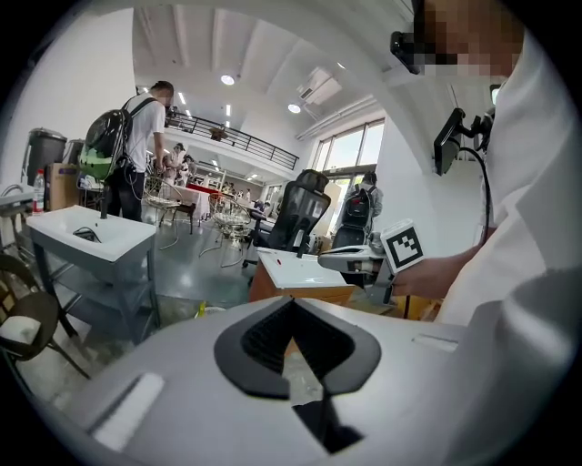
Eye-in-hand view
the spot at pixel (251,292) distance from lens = 0.9 m
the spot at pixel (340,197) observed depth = 4.1 m
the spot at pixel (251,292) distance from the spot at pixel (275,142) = 6.4 m
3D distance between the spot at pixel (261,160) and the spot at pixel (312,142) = 2.4 m
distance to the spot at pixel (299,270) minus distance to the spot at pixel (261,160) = -4.7 m
